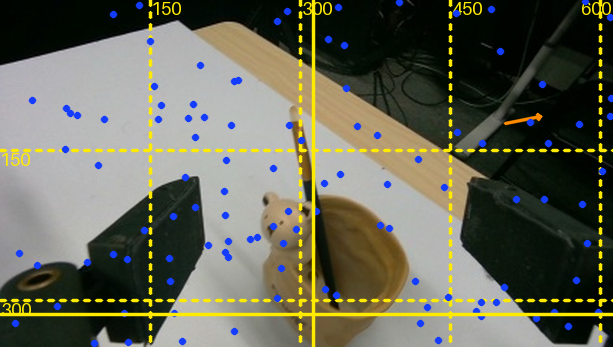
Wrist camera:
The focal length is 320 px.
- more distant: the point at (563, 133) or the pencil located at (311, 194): The point at (563, 133)
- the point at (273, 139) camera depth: 340mm
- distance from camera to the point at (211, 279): 235mm
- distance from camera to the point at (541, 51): 1188mm
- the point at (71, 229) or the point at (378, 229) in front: The point at (378, 229)
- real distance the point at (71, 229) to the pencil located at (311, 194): 205mm
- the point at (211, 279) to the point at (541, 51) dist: 1464mm
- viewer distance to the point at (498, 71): 1694mm
